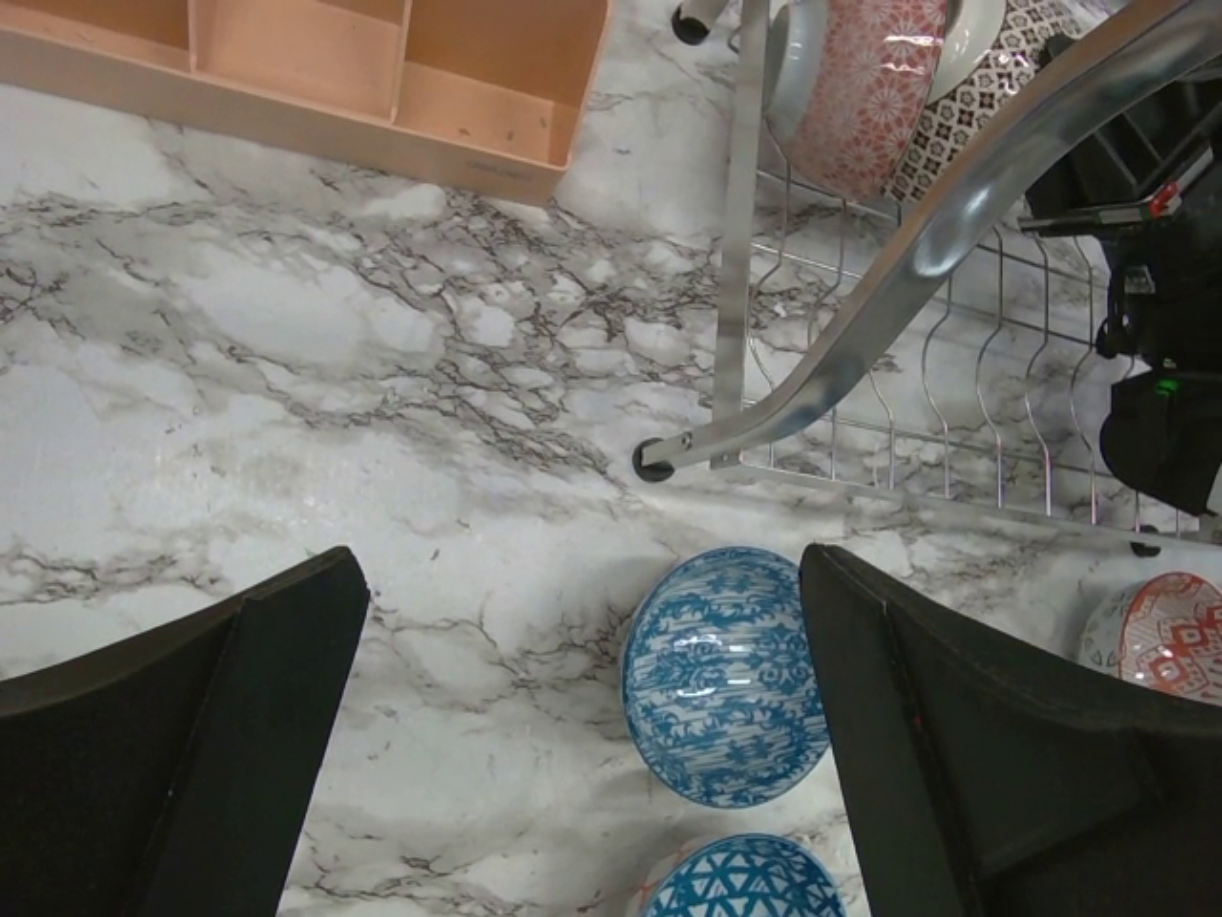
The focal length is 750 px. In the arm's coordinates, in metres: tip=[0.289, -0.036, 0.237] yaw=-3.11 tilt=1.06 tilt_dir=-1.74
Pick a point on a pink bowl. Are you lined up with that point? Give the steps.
Pink bowl: at (850, 62)
Spot straight below the gripper: (437, 574)
Offset right in the image ≈ 0.153 m
Offset up in the image ≈ 0.219 m
Image right, in the arm's axes = (cos(yaw), sin(yaw)) = (cos(-3.11), sin(-3.11)) = (-1.000, -0.032)
Image up, in the arm's axes = (-sin(yaw), cos(yaw)) = (0.032, -1.000)
Move = offset right × image right + offset up × image up = 0.153 × (-1.000, -0.032) + 0.219 × (0.032, -1.000) = (-0.146, -0.224) m
Target = tip + move = (0.289, -0.036) + (-0.146, -0.224) = (0.143, -0.260) m
Length of the move = √((-0.146)² + (-0.224)²) = 0.267 m
Lined up (within 0.02 m)? 0.267 ≥ 0.02, so no
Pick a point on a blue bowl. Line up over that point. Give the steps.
Blue bowl: at (722, 707)
Spot straight below the gripper: (437, 574)
Offset right in the image ≈ 0.145 m
Offset up in the image ≈ -0.070 m
Image right, in the arm's axes = (cos(yaw), sin(yaw)) = (cos(-3.11), sin(-3.11)) = (-1.000, -0.032)
Image up, in the arm's axes = (-sin(yaw), cos(yaw)) = (0.032, -1.000)
Move = offset right × image right + offset up × image up = 0.145 × (-1.000, -0.032) + (-0.070) × (0.032, -1.000) = (-0.147, 0.065) m
Target = tip + move = (0.289, -0.036) + (-0.147, 0.065) = (0.142, 0.029) m
Length of the move = √((-0.147)² + 0.065²) = 0.161 m
Lined up before the move (within 0.02 m)? 0.161 ≥ 0.02, so no
